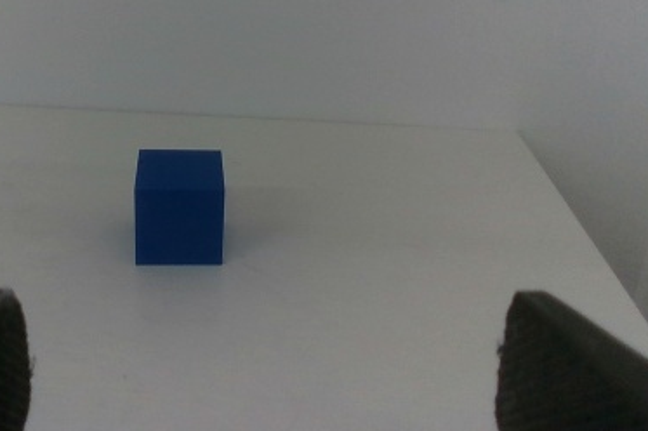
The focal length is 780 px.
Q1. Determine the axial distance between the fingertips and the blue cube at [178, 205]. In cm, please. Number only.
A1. 29.4

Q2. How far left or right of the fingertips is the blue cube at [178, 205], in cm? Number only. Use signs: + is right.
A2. -3.3

